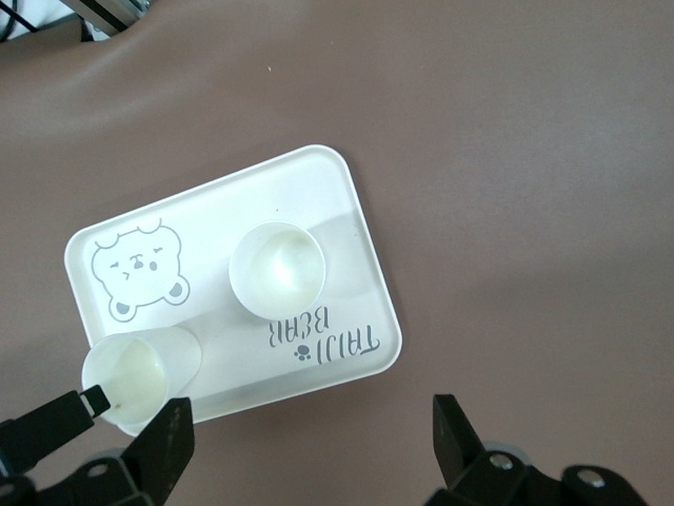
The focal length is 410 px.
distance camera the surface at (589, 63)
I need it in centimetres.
35.7 cm

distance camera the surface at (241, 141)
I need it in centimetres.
40.2 cm

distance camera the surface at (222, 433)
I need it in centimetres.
41.2 cm

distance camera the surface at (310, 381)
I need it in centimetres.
39.5 cm

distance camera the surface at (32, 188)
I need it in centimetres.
43.4 cm

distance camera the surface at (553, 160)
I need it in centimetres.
36.3 cm

